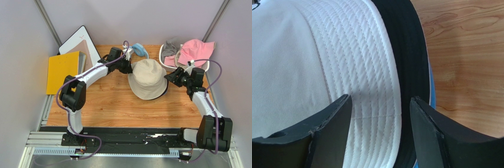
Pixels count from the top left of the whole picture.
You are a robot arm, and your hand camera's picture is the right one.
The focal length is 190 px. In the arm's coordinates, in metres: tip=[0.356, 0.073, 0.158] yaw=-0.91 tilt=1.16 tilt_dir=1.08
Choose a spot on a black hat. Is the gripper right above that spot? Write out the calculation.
Black hat: at (411, 46)
Where the gripper would land: (379, 99)
Offset right in the picture ≈ 0.015 m
Offset up in the picture ≈ 0.044 m
Picture right, in the arm's axes = (cos(yaw), sin(yaw)) = (cos(-0.91), sin(-0.91)) = (0.614, -0.790)
Picture up, in the arm's axes = (-sin(yaw), cos(yaw)) = (0.790, 0.614)
Move = offset right × picture right + offset up × picture up = 0.015 × (0.614, -0.790) + 0.044 × (0.790, 0.614) = (0.044, 0.015) m
Target = tip + move = (0.356, 0.073) + (0.044, 0.015) = (0.400, 0.088) m
Length of the move = √(0.044² + 0.015²) = 0.046 m
Lined up (within 0.02 m)? 0.046 ≥ 0.02, so no
